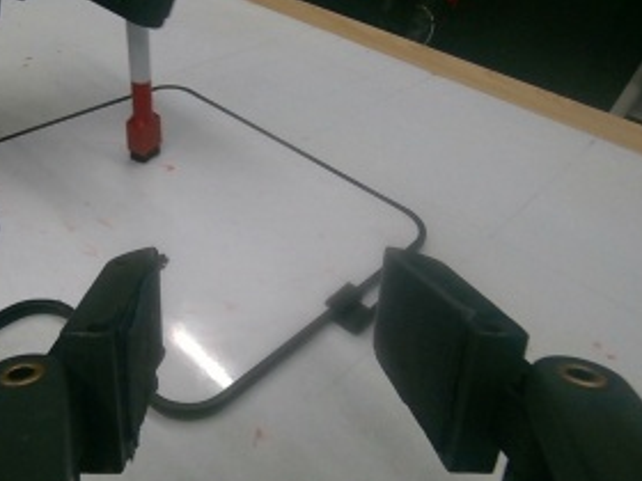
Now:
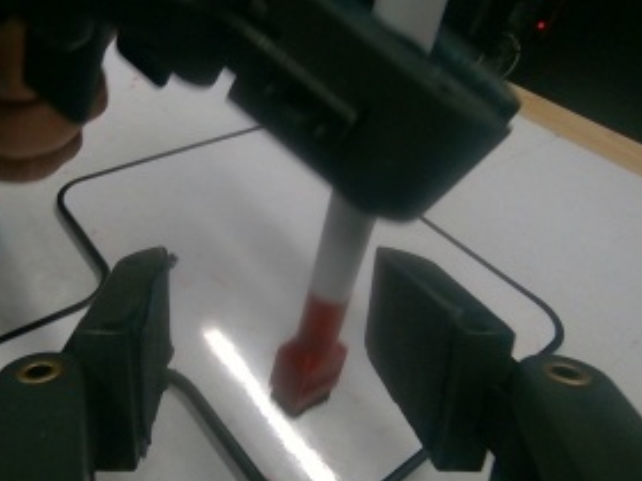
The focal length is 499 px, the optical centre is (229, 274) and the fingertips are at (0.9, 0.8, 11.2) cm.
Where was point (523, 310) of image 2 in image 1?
[392, 219]
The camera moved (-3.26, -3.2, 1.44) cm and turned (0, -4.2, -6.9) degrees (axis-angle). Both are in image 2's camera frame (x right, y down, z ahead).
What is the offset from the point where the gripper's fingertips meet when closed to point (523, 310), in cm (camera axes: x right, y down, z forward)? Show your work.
Same point in image 1: (392, 219)
Lens distortion: small
Corrected for the turn = (392, 219) rotated by (0, 4.2, 6.9) degrees = (439, 240)
Disparity in x = 439 - 523 = -84 px
Pixels from centre = 439 - 229 = 210 px
Depth = (focal length * move right - pixels from centre * move ahead) / disparity = (499 * (-3.26) - 210 * 1.44) / (-84) = (-1626.74 - 302.4) / (-84) = -1929.14 / (-84) = 23.0 cm
Right of the camera: about 13.7 cm
Down from the camera: about 1.7 cm
Offset = (right, down, depth) - fingertips = (13.7, 1.7, 23.0) - (0.9, 0.8, 11.2) = (12.8, 0.9, 11.8) cm
If I closed now, would that point be between the fingertips? no
